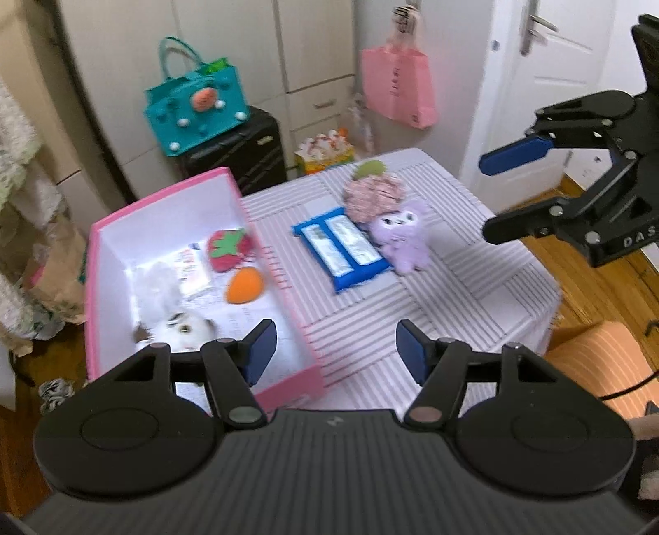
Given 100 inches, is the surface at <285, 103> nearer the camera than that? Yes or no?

yes

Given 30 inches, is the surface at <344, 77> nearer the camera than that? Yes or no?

no

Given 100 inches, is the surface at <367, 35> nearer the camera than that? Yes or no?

yes

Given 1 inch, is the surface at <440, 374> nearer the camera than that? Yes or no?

no

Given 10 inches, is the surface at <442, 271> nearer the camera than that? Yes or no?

no

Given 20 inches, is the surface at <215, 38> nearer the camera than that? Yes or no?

no

